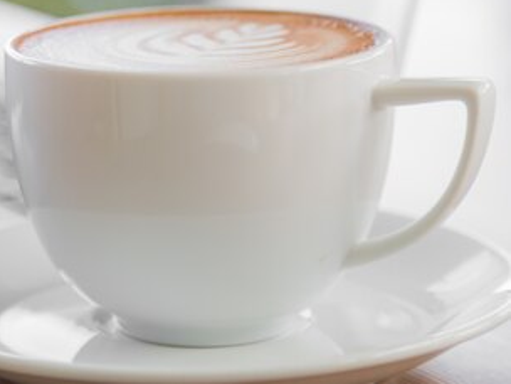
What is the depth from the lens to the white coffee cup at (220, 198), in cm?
72.1
